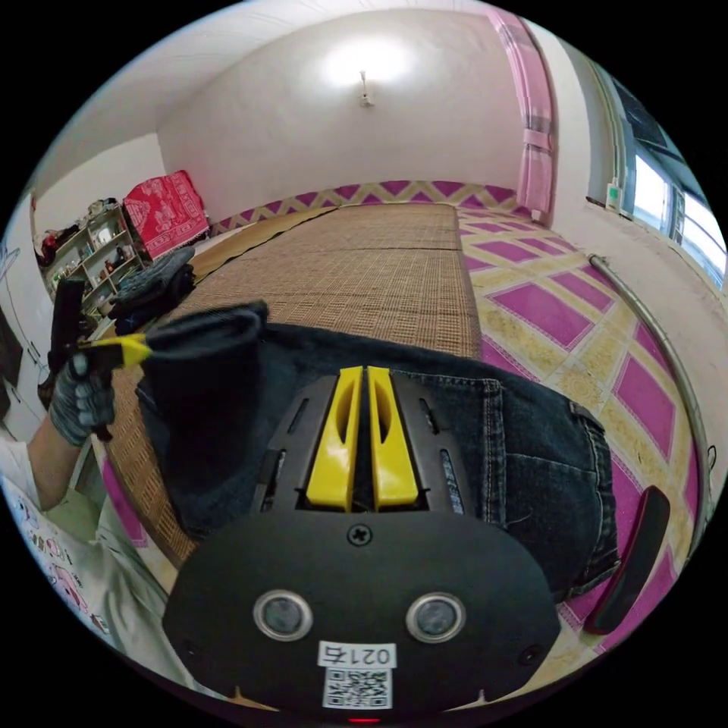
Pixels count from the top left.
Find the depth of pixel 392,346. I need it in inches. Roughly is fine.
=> approximately 10 in
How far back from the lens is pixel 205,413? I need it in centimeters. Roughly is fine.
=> approximately 23 cm
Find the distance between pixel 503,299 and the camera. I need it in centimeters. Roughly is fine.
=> approximately 35 cm
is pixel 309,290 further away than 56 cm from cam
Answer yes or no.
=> no
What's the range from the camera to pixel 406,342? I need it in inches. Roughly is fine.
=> approximately 12 in
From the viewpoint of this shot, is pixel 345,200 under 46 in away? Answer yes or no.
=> no
